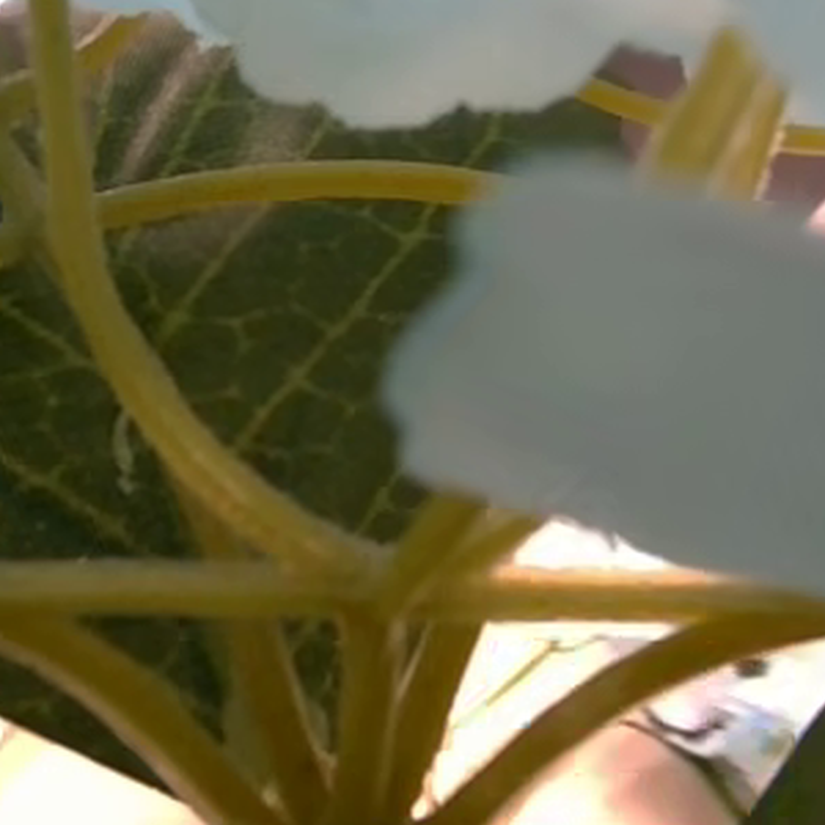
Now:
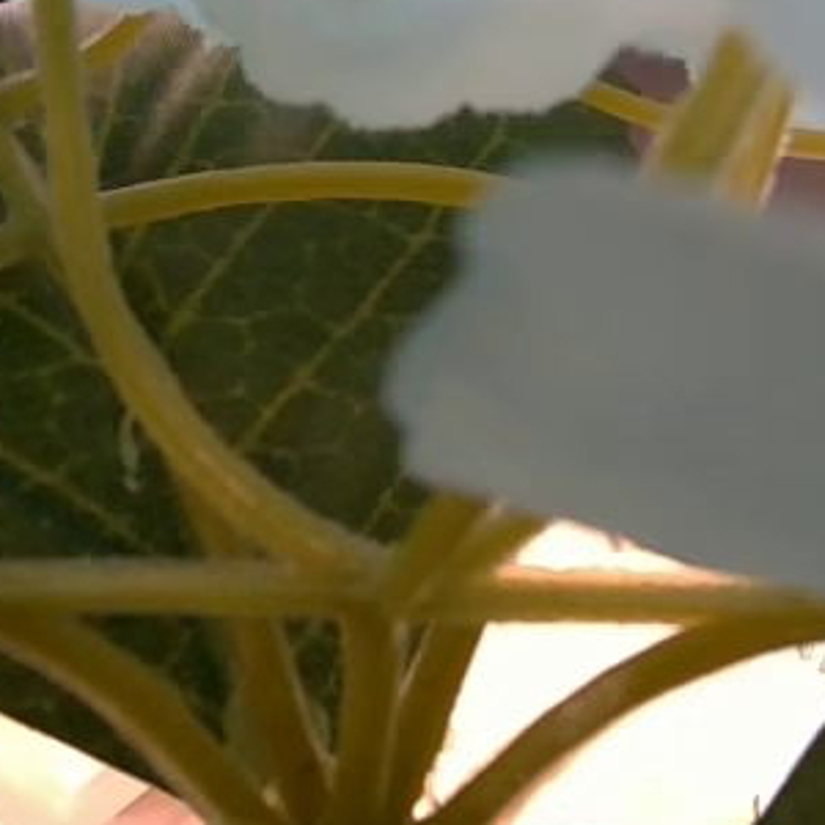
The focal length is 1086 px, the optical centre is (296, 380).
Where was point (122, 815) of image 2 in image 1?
hidden
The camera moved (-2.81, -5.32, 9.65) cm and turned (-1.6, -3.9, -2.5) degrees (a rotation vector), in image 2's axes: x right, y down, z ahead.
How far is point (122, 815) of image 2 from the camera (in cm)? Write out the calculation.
In image 1: hidden, so can't triangulate
Depth by eye ≈ 59.1 cm
